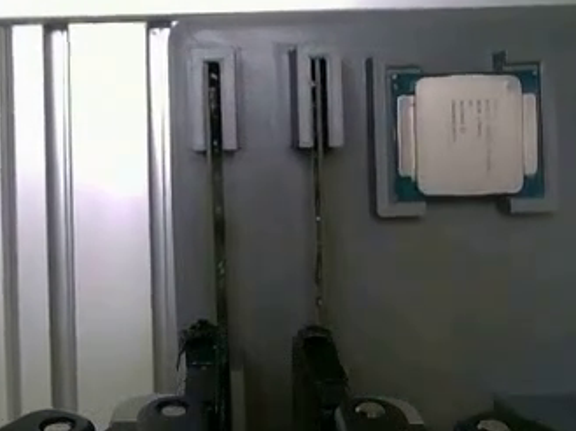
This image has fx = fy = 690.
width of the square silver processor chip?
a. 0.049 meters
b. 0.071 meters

a

